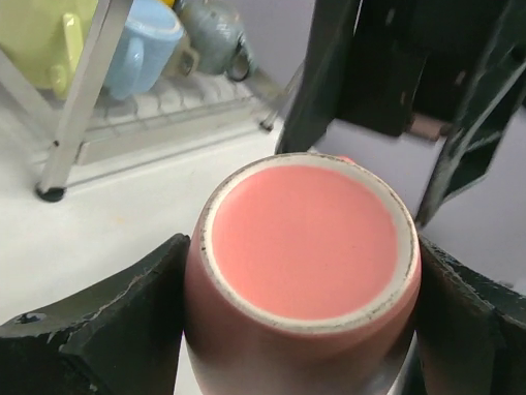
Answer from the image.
By how much, and which way, is the light blue cup near 154,30 off to the side of the gripper, in cm?
=> 16.6 cm to the left
Question for the scene: gripper goes 72 cm ahead in its facing direction — is the light blue cup near 154,30 still beyond it? (Y/N)
=> N
The salmon pink tumbler near 303,276 closer than 8 cm to the fingertips? (Y/N)
=> Y
